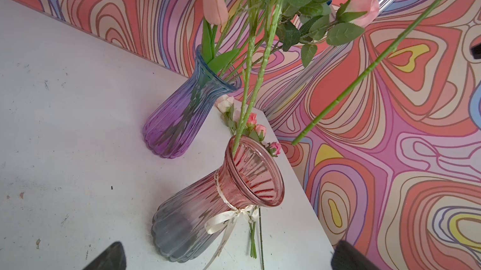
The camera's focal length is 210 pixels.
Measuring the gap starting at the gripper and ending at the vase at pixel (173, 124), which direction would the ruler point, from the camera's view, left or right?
left
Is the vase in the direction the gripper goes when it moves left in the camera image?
yes
